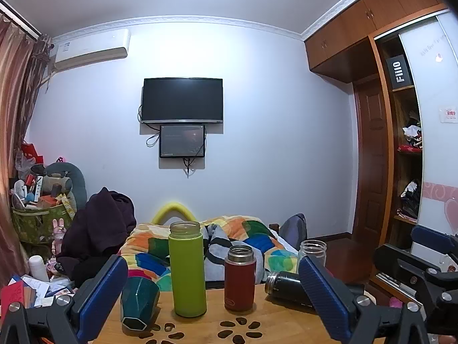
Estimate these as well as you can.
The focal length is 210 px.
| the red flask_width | 0.058 metres. |
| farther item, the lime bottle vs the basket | The basket. |
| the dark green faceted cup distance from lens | 0.299 metres. |
